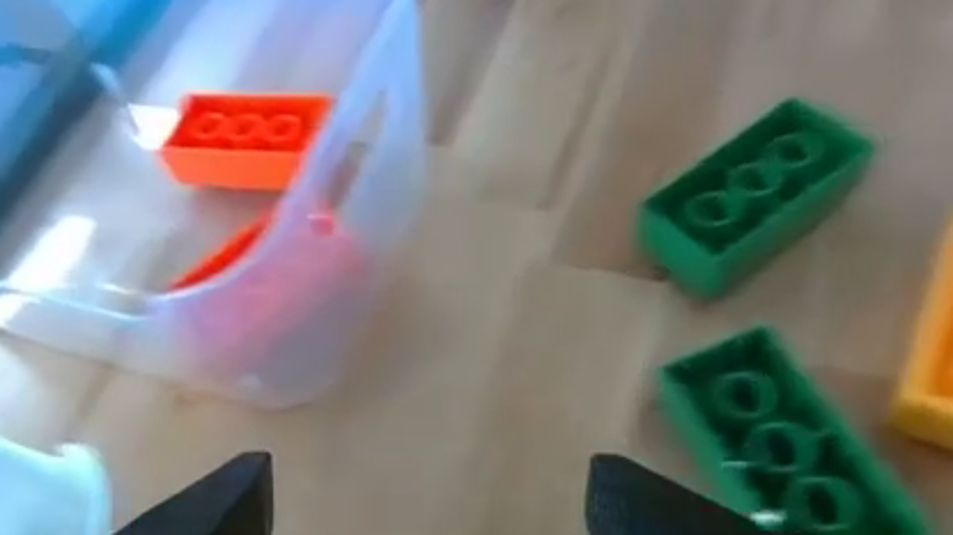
Q: How long is the green block near (765, 187)? Round it. Use a full sentence.
A: From one end to the other, the green block near (765, 187) is roughly 7 cm.
Q: narrower than 5 cm, the green block near (765, 187)? Return a boolean.
A: true
